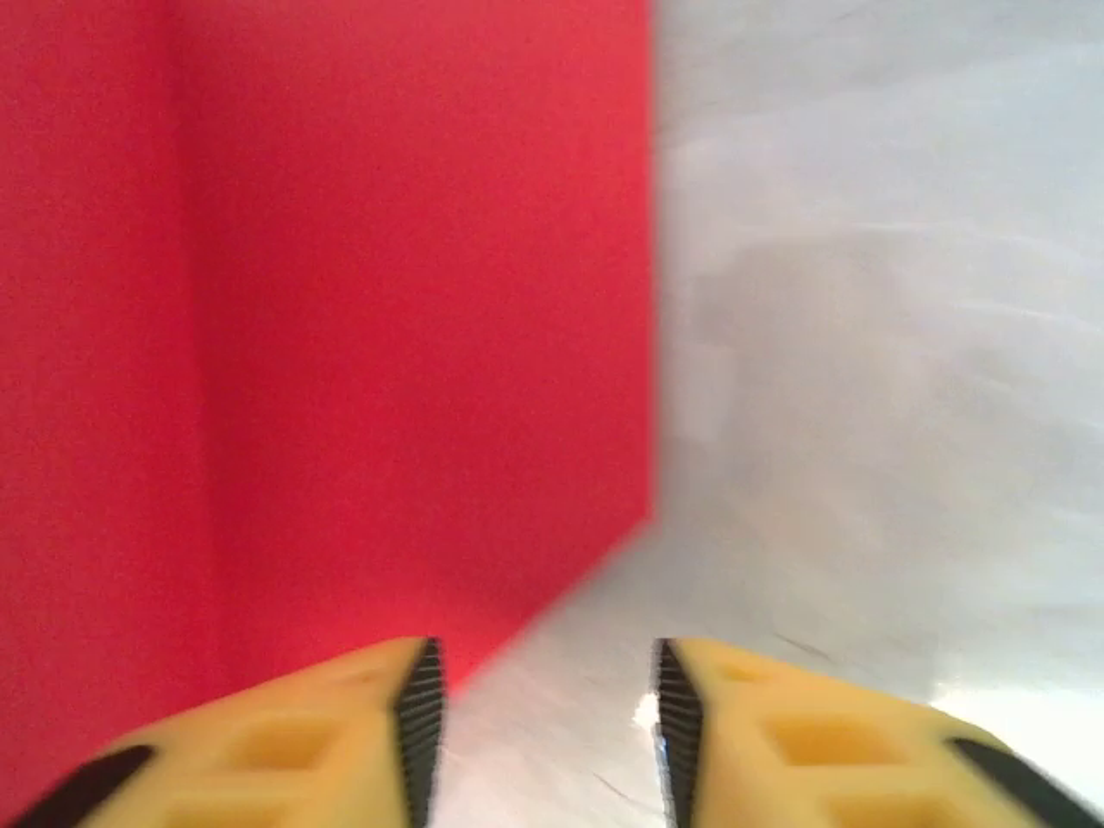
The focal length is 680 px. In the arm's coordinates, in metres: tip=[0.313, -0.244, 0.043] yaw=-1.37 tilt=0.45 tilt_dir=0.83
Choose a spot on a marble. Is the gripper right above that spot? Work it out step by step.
Marble: at (880, 168)
Going straight down, the gripper lands at: (586, 607)
Offset right in the image ~ 0.044 m
Offset up in the image ~ 0.069 m
Image right, in the arm's axes = (cos(yaw), sin(yaw)) = (cos(-1.37), sin(-1.37)) = (0.199, -0.980)
Image up, in the arm's axes = (-sin(yaw), cos(yaw)) = (0.980, 0.199)
Move = offset right * image right + offset up * image up = 0.044 * (0.199, -0.980) + 0.069 * (0.980, 0.199) = (0.076, -0.029) m
Goal = tip + move = (0.313, -0.244) + (0.076, -0.029) = (0.389, -0.273) m
Distance to move = sqrt(0.076**2 + (-0.029)**2) = 0.081 m
Lined up (within 0.02 m)? 0.081 >= 0.02, so no
